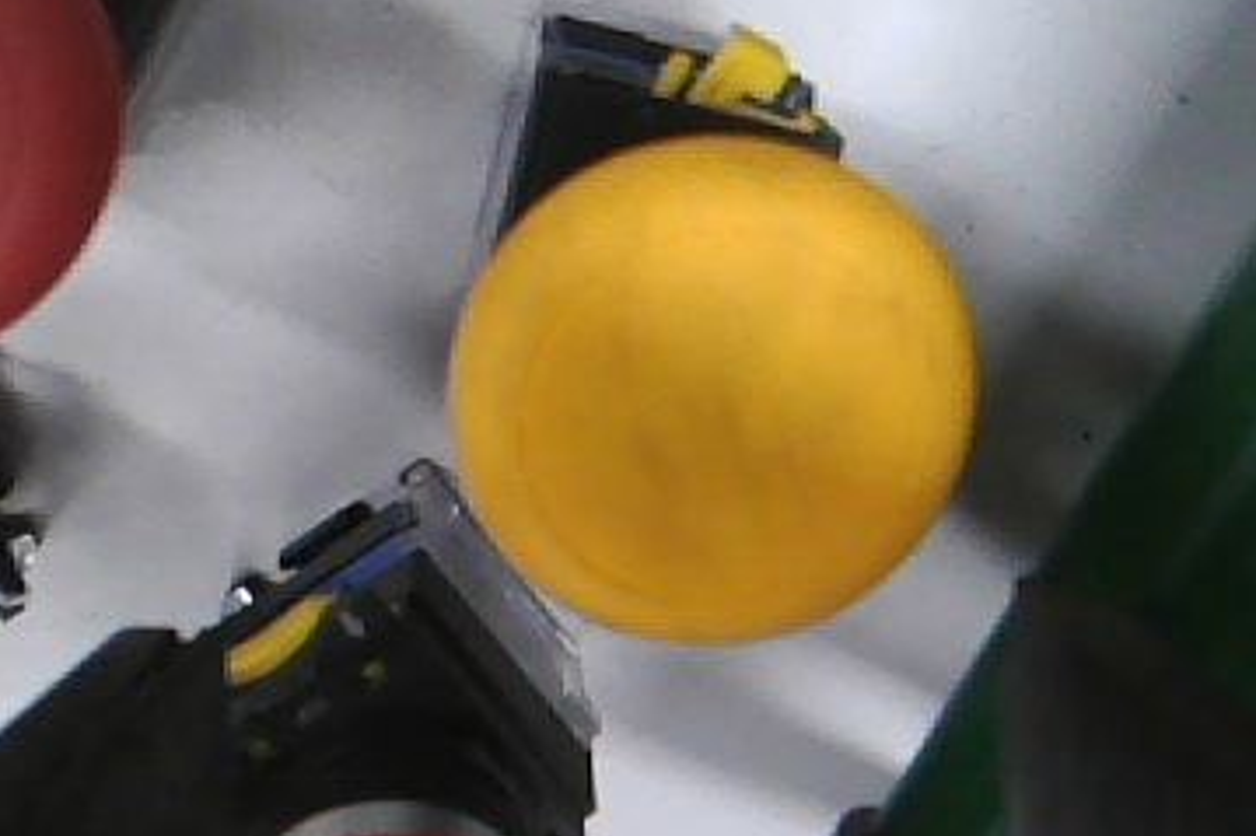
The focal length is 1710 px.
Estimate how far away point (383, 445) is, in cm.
20.0
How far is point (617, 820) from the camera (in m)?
0.217
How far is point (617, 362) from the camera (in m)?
0.119
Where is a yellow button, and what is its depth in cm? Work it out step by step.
Position in the image: (718, 348)
Edges: (482, 274), (942, 504)
Span in the image = √((942 - 482)² + (504 - 274)²) = 514 px
Physical span ≈ 3.7 cm
Depth = focal length × physical span / span in the image = 1710 × 3.7 / 514 = 12.3 cm
